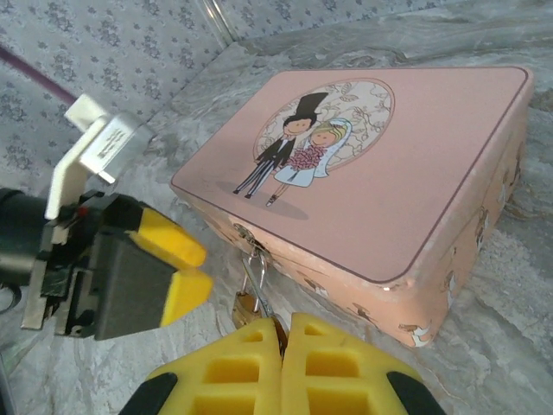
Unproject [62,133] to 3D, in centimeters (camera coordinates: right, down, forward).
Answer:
(-41.8, -14.5, 65.0)

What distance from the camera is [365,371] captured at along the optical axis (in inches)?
2.52

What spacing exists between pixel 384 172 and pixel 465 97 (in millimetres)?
76

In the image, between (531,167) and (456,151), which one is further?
(531,167)

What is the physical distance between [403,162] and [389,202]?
31mm

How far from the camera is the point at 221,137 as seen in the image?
0.326 m

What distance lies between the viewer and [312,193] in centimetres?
22.3

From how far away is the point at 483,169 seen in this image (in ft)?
0.597

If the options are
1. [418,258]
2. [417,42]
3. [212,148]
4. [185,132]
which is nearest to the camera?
[418,258]

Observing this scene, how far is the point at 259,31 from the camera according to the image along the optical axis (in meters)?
0.781

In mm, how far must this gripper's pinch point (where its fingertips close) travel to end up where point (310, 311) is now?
179

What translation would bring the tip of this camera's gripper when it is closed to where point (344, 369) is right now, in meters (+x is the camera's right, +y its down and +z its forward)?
(0.013, -0.001, -0.022)

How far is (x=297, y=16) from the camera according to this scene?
27.02 inches

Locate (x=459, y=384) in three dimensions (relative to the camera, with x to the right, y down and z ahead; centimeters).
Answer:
(10.5, 10.2, 19.2)

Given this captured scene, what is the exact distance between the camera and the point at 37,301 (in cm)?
17.8

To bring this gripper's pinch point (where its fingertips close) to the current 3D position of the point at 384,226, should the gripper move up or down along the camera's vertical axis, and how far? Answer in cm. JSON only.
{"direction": "up", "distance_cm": 2.5}

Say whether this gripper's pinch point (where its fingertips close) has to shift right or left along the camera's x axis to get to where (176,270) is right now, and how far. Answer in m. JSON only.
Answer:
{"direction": "left", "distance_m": 0.059}

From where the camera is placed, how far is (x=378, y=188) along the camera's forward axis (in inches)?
7.87

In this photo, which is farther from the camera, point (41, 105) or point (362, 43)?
point (41, 105)

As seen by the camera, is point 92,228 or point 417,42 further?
point 417,42

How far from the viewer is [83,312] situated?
0.622 feet

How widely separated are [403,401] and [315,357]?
0.021 metres

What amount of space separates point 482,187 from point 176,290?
0.184 meters

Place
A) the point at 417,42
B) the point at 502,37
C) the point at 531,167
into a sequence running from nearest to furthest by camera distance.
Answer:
the point at 531,167 < the point at 502,37 < the point at 417,42

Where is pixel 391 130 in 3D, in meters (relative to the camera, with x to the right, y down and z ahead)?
(0.077, -0.052, 0.227)

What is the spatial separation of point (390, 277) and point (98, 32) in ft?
2.437

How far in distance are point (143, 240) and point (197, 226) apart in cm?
19.8
